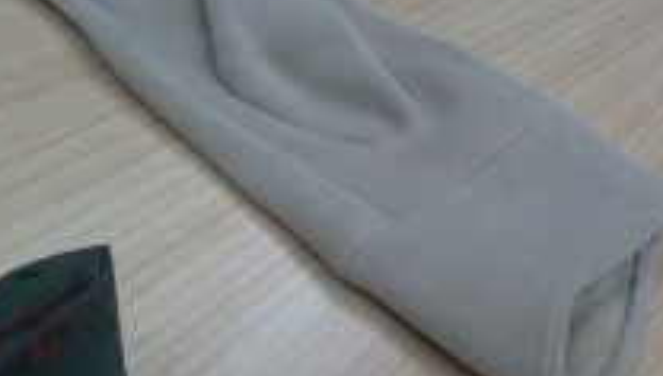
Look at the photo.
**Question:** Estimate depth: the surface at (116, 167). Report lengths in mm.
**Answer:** 181 mm

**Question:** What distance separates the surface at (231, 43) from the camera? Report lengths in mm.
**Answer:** 208 mm

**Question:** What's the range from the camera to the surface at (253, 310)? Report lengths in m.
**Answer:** 0.152 m

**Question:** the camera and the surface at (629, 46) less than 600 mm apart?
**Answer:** yes

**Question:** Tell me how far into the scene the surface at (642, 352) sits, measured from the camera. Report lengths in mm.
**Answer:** 152 mm

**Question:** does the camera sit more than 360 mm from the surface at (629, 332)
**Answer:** no

